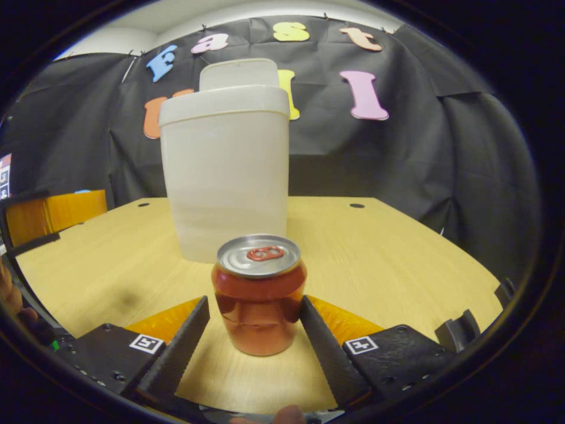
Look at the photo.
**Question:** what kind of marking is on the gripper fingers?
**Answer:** Small black-and-white square tags

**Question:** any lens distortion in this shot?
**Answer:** Yes, strong fisheye with dark corners

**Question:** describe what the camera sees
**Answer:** A gripper's jaws are around a small red can on a light wood table, with a white plastic container behind it and colorful letters on a black cloth backdrop.

**Question:** What's the distance to point <305, 230> from the camera position, in centimeters? Leave out the unit.
**Answer:** 44.6

